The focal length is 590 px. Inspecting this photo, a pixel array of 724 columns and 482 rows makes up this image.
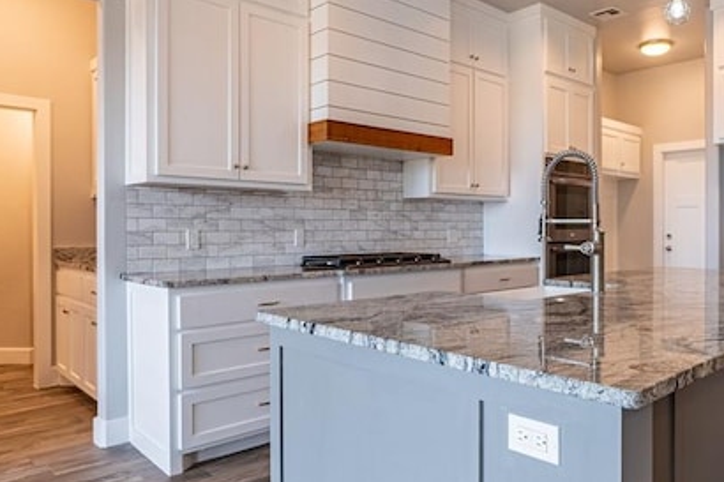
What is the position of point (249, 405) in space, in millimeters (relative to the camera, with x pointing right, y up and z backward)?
(-531, -803, -3019)

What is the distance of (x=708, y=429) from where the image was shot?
5.48 ft

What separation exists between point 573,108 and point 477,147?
936mm

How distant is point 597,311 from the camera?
1611 millimetres

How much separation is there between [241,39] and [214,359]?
1658 millimetres

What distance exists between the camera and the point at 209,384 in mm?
2885

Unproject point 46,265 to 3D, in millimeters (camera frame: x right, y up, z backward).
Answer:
(-2176, -171, -4514)

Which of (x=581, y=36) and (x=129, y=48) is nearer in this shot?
(x=129, y=48)

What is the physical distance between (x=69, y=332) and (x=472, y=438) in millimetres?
3727

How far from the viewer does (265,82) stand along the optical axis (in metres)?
3.35

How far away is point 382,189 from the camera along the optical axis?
4.24 meters

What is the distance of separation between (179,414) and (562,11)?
156 inches

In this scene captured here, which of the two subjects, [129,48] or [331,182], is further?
[331,182]

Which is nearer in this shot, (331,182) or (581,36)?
(331,182)

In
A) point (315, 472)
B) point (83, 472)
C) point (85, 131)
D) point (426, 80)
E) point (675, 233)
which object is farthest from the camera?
point (675, 233)

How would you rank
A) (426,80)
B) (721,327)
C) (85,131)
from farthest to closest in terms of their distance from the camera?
(85,131) → (426,80) → (721,327)

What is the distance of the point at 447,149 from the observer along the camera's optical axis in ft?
13.0

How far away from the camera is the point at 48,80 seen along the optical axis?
4.64m

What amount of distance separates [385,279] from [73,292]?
211 centimetres

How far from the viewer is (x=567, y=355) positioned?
106 centimetres

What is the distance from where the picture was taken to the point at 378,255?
3.82 metres

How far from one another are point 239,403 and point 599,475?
232cm

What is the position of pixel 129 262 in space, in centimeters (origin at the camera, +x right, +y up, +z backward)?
(-115, -11, -320)
